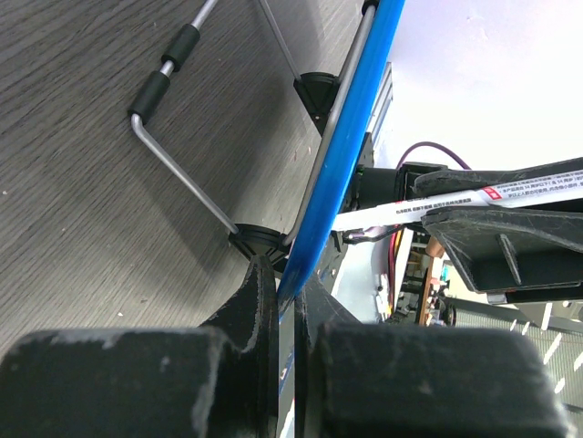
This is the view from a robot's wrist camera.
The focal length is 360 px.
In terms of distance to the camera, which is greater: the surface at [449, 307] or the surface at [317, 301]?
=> the surface at [449, 307]
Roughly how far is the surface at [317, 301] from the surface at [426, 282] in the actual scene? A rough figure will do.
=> about 2946 millimetres
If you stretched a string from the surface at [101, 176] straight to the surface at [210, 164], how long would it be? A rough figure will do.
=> about 80 millimetres
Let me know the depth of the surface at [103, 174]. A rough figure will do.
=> about 165 millimetres
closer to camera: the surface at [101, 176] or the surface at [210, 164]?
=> the surface at [101, 176]
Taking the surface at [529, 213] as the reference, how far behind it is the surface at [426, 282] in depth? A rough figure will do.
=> about 2655 millimetres
